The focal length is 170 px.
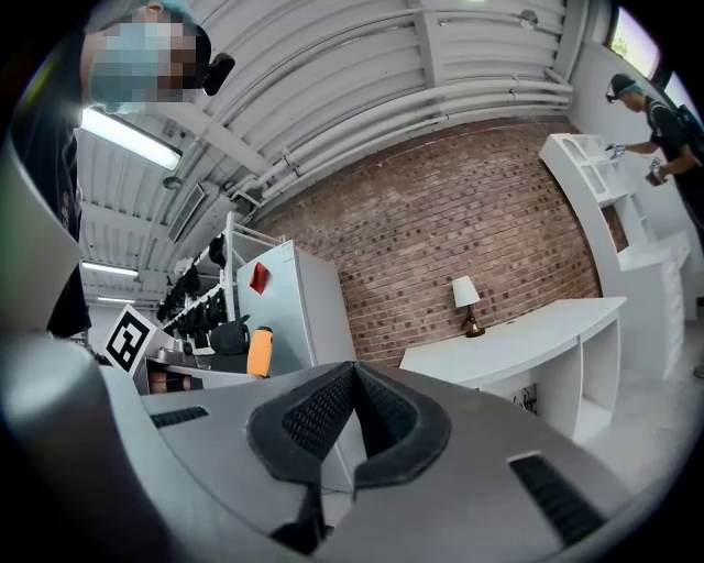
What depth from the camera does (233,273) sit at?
1162 millimetres

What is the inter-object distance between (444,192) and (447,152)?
49.0 centimetres

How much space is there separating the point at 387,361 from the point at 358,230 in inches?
43.92

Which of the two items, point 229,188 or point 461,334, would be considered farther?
point 229,188

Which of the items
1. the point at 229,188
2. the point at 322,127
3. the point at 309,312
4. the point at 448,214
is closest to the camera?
the point at 309,312

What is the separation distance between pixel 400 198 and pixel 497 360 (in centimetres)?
132.2

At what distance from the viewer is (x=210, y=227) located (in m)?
1.89

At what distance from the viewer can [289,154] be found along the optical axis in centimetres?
131.5

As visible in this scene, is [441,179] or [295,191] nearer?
[441,179]

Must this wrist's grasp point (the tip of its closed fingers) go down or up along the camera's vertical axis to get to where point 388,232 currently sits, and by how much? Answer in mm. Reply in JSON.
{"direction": "up", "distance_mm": 434}

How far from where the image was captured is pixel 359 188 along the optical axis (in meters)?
1.49

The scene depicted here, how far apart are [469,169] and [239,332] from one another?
2.00m

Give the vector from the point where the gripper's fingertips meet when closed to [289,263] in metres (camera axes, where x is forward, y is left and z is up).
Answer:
(0.738, 0.321, 0.134)

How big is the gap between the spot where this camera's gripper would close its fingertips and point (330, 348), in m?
0.90

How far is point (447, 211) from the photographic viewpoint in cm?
115.8

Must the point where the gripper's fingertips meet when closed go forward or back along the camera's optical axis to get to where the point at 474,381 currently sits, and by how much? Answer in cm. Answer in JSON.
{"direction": "forward", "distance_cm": 39.1}

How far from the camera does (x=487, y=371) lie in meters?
0.47

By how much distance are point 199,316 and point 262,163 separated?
5.538 feet

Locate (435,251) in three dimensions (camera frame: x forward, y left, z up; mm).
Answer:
(1163, -628, 207)

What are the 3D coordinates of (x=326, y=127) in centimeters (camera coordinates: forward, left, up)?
(139.9, 27.3, 162.8)

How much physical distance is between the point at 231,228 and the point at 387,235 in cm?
125.8

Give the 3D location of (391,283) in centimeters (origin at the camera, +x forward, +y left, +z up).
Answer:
(126.1, -30.5, -3.5)

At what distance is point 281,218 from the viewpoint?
73.10 inches

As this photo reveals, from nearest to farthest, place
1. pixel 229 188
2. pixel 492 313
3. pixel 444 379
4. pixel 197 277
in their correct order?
pixel 444 379
pixel 492 313
pixel 197 277
pixel 229 188

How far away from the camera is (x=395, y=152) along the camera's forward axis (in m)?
1.40

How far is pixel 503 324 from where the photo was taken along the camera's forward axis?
2.839 ft
